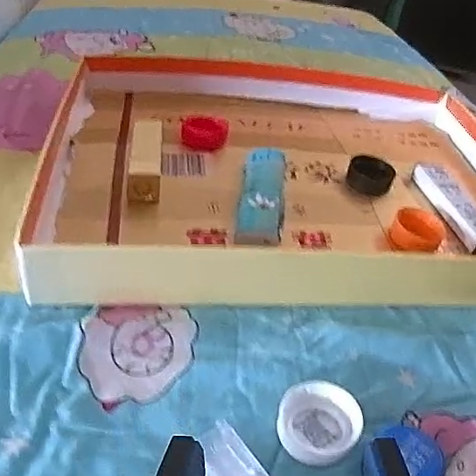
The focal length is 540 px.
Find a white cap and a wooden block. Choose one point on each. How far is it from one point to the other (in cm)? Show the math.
White cap: at (318, 422), depth ≈ 19.7 cm
Wooden block: at (145, 163), depth ≈ 27.5 cm
Gap across the image ≈ 14.9 cm
Depth gap = 27.5 - 19.7 = 7.8 cm
Distance = √(gap across the image² + depth gap²) = √(14.9² + 7.8²) = 16.8 cm
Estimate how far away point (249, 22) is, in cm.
59.0
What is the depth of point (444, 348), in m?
0.245
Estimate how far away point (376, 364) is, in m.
0.232
